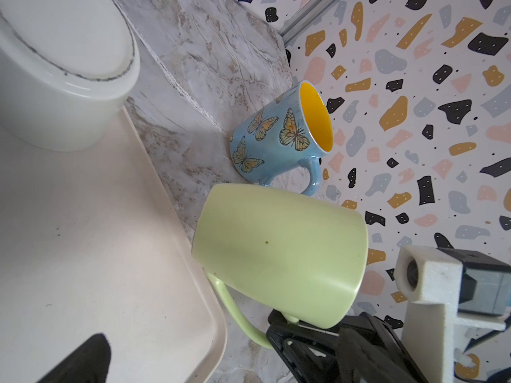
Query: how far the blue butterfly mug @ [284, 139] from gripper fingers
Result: 22.0 cm
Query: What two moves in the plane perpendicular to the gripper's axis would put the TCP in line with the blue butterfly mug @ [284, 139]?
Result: right by 6.8 cm and up by 4.1 cm
